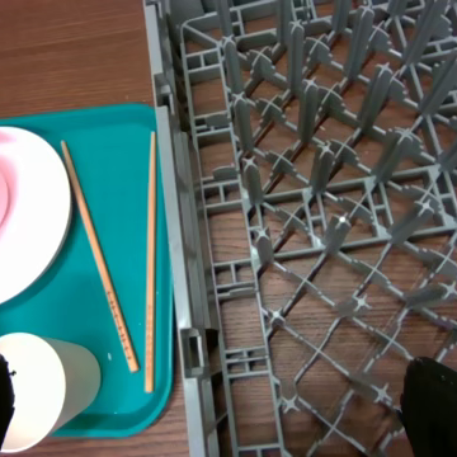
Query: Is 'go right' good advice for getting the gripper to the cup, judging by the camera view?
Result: no
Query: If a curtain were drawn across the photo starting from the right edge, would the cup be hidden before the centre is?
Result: no
